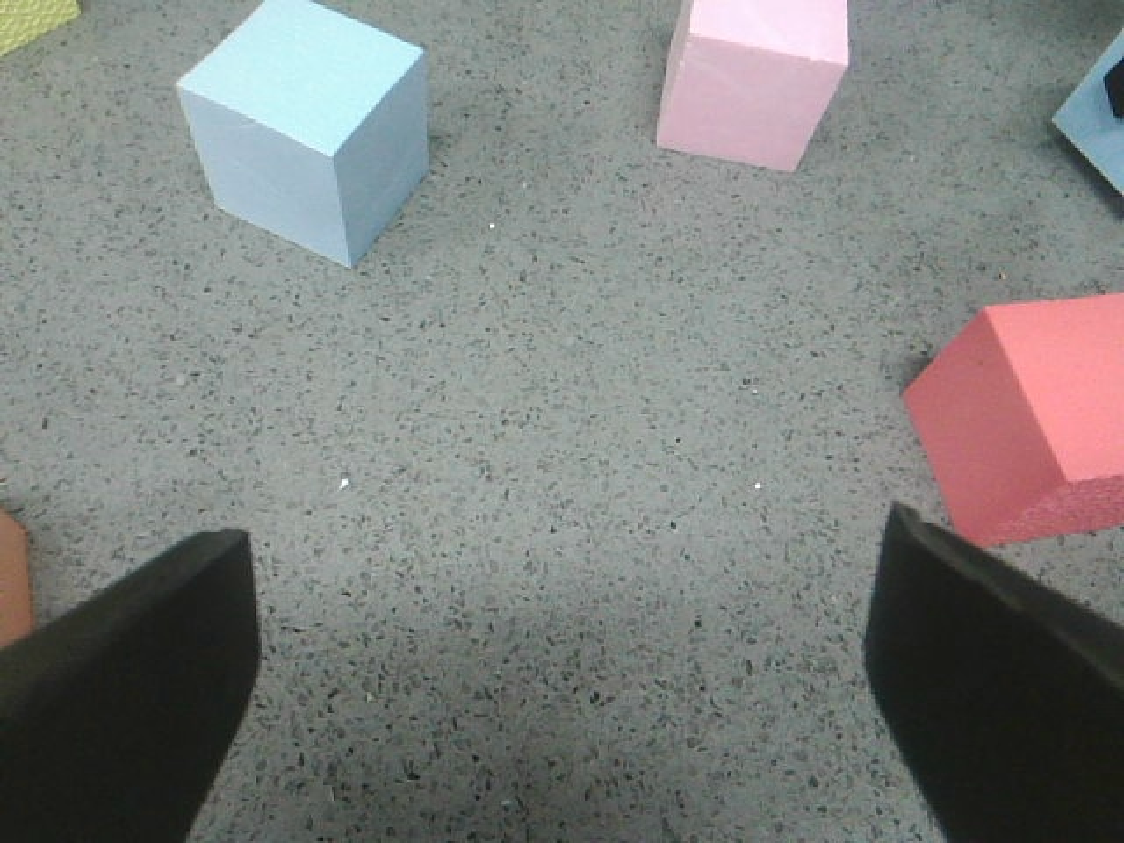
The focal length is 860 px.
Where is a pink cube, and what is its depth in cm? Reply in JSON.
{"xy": [1015, 408], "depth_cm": 26.8}
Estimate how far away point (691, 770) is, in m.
0.25
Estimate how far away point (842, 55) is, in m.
0.33
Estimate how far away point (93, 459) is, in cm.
28.1
